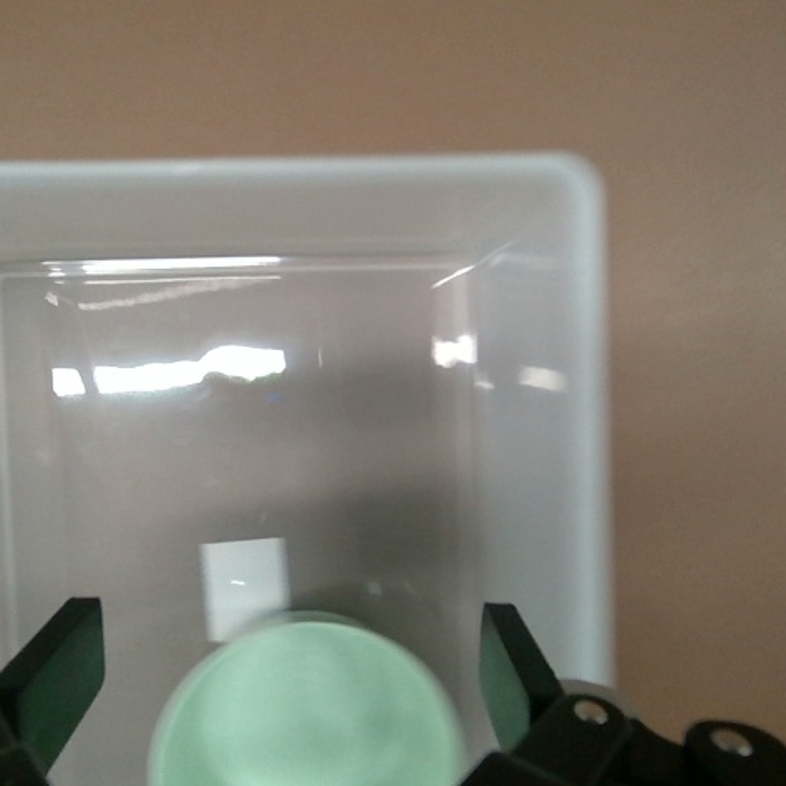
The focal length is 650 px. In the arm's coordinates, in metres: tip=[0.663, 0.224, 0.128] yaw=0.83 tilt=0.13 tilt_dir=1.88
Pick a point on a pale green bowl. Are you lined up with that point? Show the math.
Pale green bowl: pixel (302, 703)
Where the gripper would land: (294, 538)
Offset right in the picture ≈ 0.003 m
Offset up in the picture ≈ -0.076 m
Picture right, in the arm's axes = (cos(yaw), sin(yaw)) = (cos(0.83), sin(0.83)) = (0.675, 0.738)
Picture up, in the arm's axes = (-sin(yaw), cos(yaw)) = (-0.738, 0.675)
Move = offset right × picture right + offset up × picture up = 0.003 × (0.675, 0.738) + (-0.076) × (-0.738, 0.675) = (0.058, -0.049) m
New position = tip + move = (0.663, 0.224) + (0.058, -0.049) = (0.721, 0.175) m
Distance to move = √(0.058² + (-0.049)²) = 0.076 m
Lined up (within 0.02 m)? 0.076 ≥ 0.02, so no
